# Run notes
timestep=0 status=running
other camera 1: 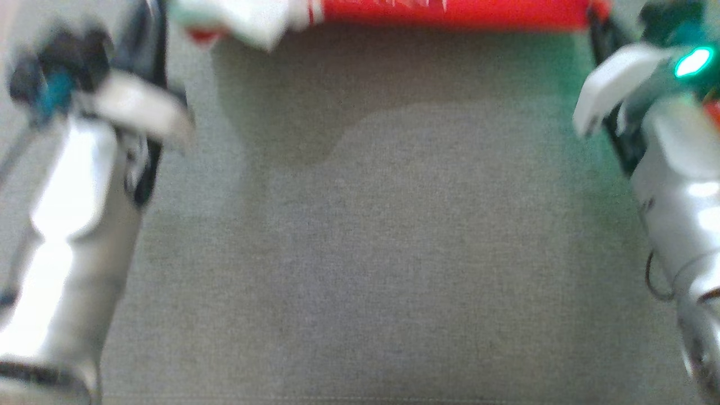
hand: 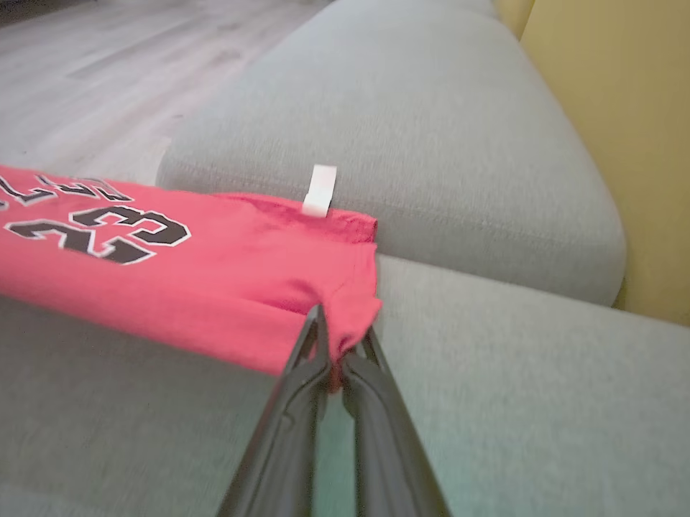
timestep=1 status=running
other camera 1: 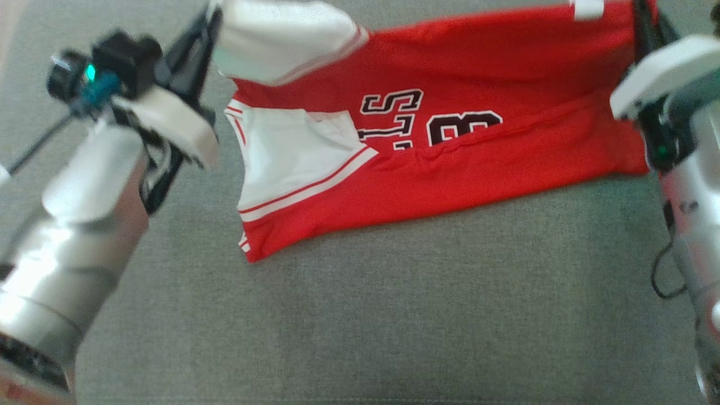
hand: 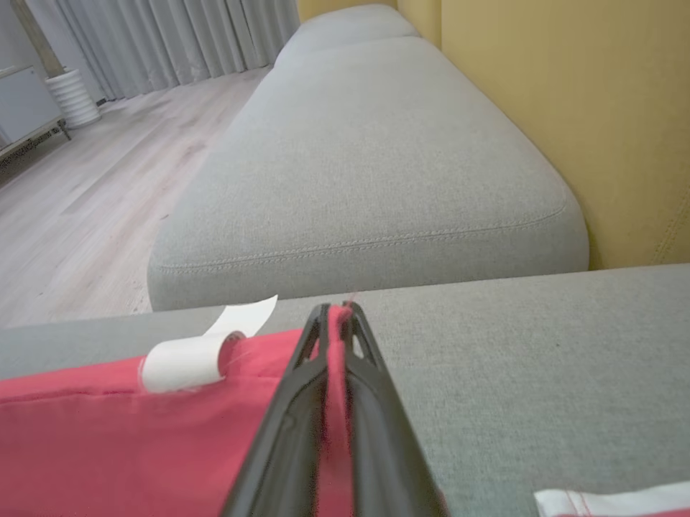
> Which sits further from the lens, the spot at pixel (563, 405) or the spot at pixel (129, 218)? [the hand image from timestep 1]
The spot at pixel (129, 218).
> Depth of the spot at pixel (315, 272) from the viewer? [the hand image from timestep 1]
41.2 cm.
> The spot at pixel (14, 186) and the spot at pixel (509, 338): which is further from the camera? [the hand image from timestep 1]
The spot at pixel (14, 186).
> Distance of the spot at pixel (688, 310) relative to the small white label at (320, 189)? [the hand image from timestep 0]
39.4 cm.
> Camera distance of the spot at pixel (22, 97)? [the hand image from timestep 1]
210.4 cm.
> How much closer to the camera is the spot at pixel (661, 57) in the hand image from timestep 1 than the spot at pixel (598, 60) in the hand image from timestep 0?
30.6 cm.
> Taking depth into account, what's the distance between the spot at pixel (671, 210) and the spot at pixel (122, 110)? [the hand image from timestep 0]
143.2 cm.
